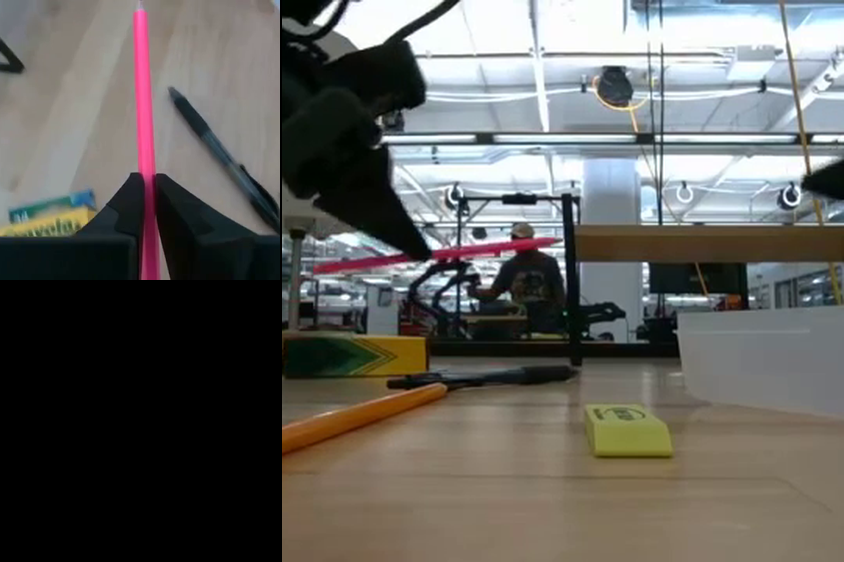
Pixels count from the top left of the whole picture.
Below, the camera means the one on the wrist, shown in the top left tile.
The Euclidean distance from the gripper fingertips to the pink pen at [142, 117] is 3.1 centimetres.
